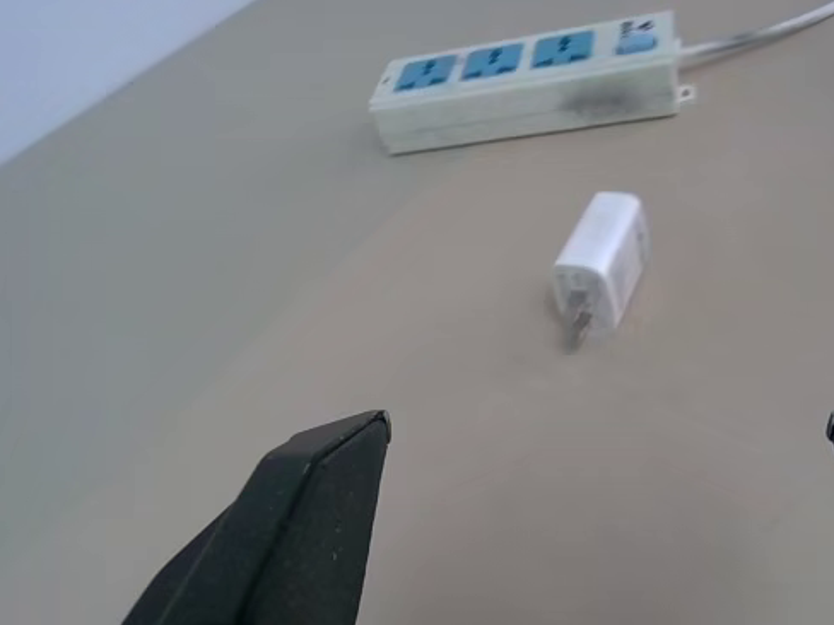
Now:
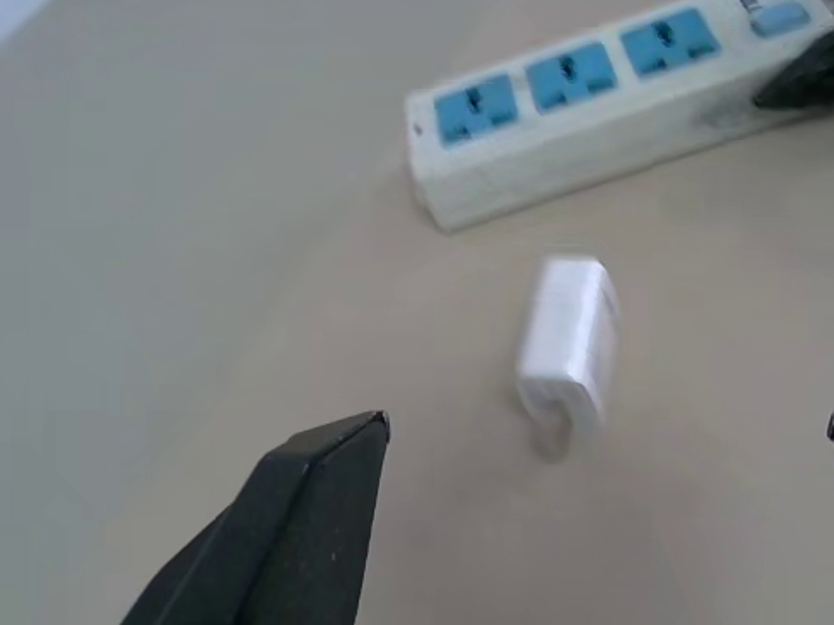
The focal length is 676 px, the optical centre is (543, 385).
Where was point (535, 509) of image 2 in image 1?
[546, 383]
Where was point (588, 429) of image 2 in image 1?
[605, 333]
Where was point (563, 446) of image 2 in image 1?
[581, 344]
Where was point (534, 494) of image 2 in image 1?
[548, 373]
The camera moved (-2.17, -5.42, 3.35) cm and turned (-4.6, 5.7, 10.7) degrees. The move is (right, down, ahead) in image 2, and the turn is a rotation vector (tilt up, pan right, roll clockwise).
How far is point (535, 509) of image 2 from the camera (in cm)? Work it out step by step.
In image 1: (546, 383)
Lens distortion: small
Corrected for the turn = (546, 383) rotated by (4.6, -5.7, -10.7) degrees = (473, 335)
Disparity in y = 335 - 509 = -174 px
Pixels from centre = 335 - 385 = -50 px
Depth = (focal length × move down - pixels from centre × move ahead) / disparity = (676 × (-5.42) - (-50) × 3.35) / (-174) = (-3663.92 - (-167.5)) / (-174) = -3496.42 / (-174) = 20.1 cm
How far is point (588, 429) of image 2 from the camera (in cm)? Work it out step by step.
In image 1: (605, 333)
Lens distortion: small
Corrected for the turn = (605, 333) rotated by (4.6, -5.7, -10.7) degrees = (522, 274)
Disparity in y = 274 - 429 = -155 px
Pixels from centre = 274 - 385 = -111 px
Depth = (focal length × move down - pixels from centre × move ahead) / disparity = (676 × (-5.42) - (-111) × 3.35) / (-155) = (-3663.92 - (-371.85)) / (-155) = -3292.07 / (-155) = 21.2 cm
